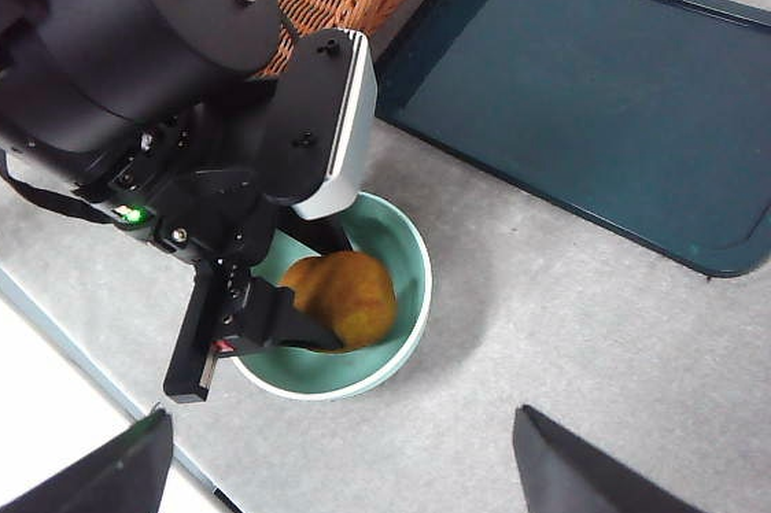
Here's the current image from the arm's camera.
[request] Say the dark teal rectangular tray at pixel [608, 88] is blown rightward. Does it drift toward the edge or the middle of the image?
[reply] The edge
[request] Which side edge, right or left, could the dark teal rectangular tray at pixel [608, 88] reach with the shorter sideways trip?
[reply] Right
